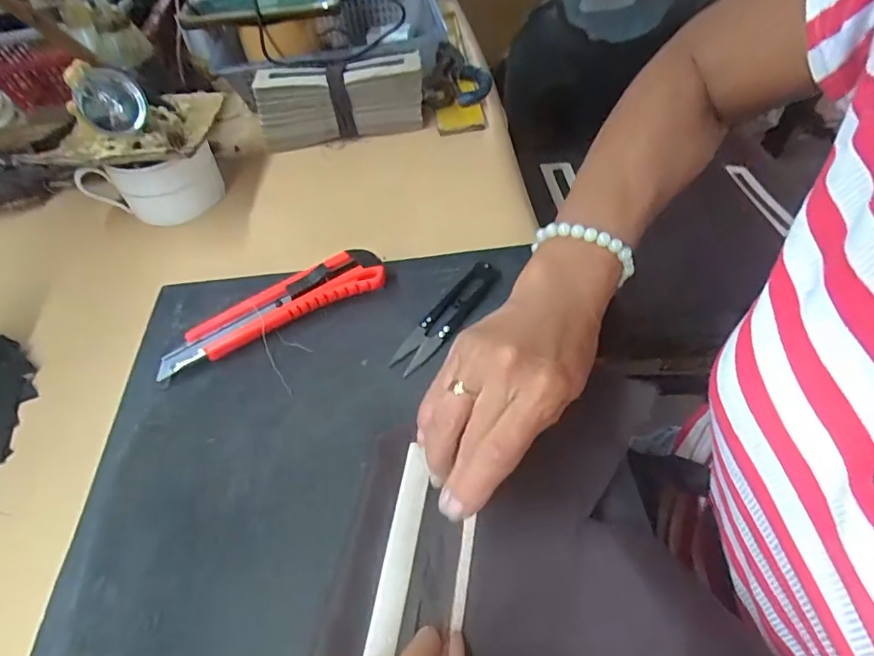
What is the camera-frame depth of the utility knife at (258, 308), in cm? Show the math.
Opposite edges: (161, 357), (382, 261)
Physical size across the line of sight ≈ 16.2 cm
Size in pixels = √((382 − 161)² + (357 − 261)²) = 241 px
Focal length ≈ 520 px
Depth = focal length × physical size ÷ size in pixels = 520 × 16.2 ÷ 241 = 35.0 cm
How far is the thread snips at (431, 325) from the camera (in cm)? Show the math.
Opposite edges: (487, 262), (390, 367)
Physical size across the line of sight ≈ 9.5 cm
Size in pixels = √((487 − 390)² + (367 − 262)²) = 143 px
Depth = focal length × physical size ÷ size in pixels = 520 × 9.5 ÷ 143 = 34.5 cm
